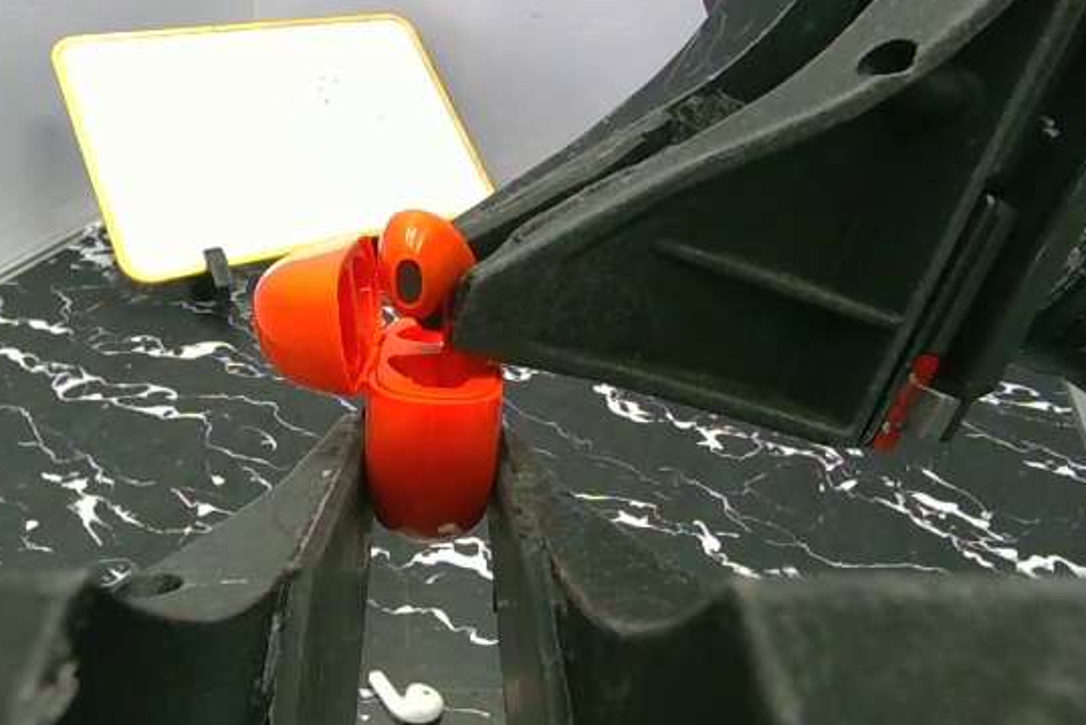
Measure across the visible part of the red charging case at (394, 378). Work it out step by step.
True span: about 4.8 cm
Endpoints: (345, 245), (453, 537)
Apparent span = sqrt((453 - 345)^2 + (537 - 245)^2) = 311 px
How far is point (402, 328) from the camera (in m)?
0.124
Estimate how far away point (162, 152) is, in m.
0.564
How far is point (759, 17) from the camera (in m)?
0.146
